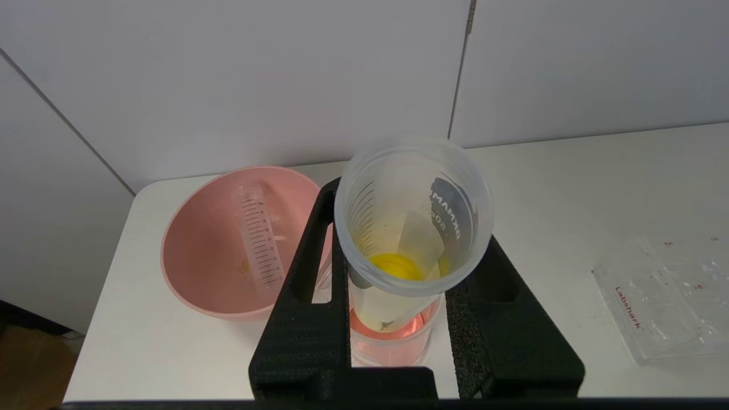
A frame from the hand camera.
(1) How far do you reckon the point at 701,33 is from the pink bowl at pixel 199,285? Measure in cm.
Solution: 53.7 centimetres.
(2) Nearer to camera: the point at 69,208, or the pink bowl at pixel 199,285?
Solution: The pink bowl at pixel 199,285.
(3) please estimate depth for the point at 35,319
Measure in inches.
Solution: 38.6 inches.
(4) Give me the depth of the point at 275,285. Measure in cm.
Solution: 33.4 centimetres.
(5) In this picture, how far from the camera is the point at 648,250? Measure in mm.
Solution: 291 millimetres.
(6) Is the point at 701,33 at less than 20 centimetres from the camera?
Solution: No.
